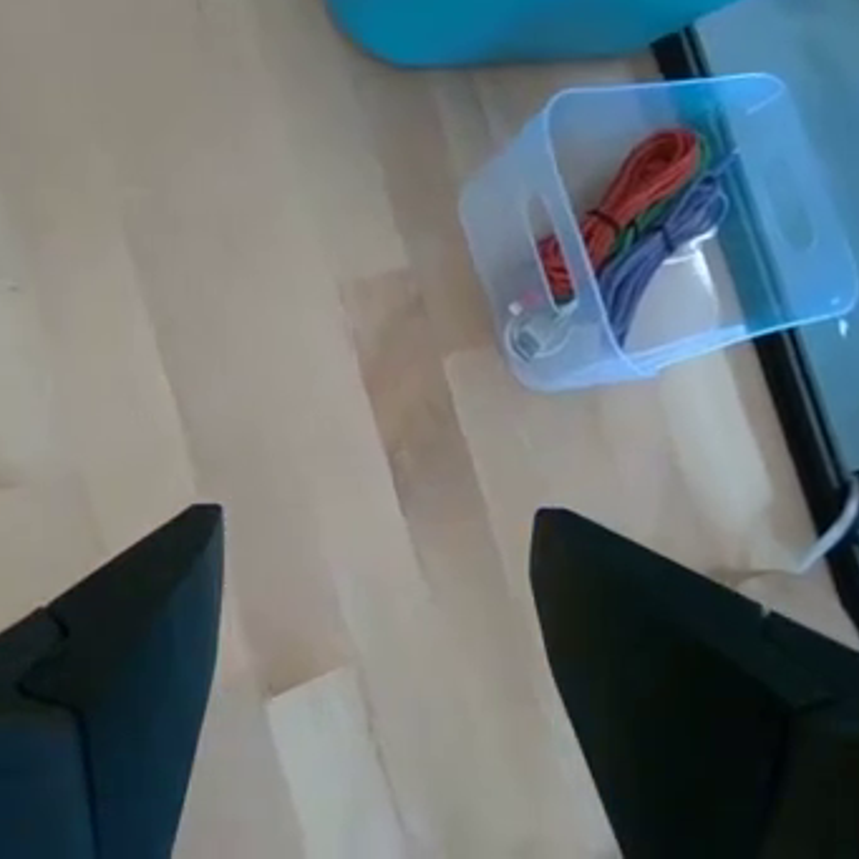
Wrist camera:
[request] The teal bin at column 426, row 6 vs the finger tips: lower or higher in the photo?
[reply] higher
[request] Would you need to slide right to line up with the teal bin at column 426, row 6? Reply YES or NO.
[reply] YES
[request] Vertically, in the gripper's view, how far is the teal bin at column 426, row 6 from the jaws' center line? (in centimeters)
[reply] up: 9.5
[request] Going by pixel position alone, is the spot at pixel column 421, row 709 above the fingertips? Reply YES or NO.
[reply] NO
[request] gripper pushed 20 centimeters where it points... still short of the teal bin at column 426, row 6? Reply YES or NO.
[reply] YES
